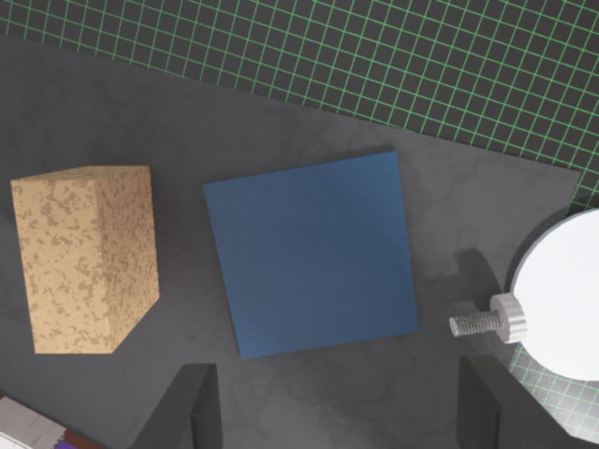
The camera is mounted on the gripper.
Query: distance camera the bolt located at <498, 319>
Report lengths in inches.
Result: approx. 8.6 inches
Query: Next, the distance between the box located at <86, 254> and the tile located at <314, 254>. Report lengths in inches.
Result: approx. 4.2 inches
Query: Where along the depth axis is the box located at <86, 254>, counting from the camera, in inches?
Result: approx. 6.6 inches
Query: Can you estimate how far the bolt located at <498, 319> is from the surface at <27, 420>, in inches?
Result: approx. 10.1 inches
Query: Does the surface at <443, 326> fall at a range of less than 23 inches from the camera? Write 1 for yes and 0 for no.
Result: 1
